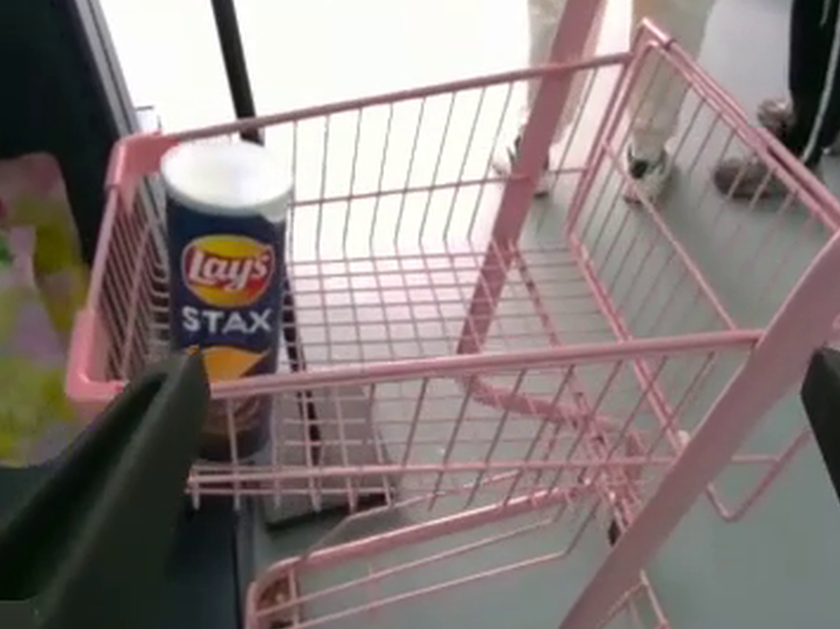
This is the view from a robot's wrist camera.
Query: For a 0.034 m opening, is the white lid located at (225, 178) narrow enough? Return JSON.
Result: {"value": false}
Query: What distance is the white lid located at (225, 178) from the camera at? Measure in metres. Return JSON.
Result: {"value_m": 0.402}
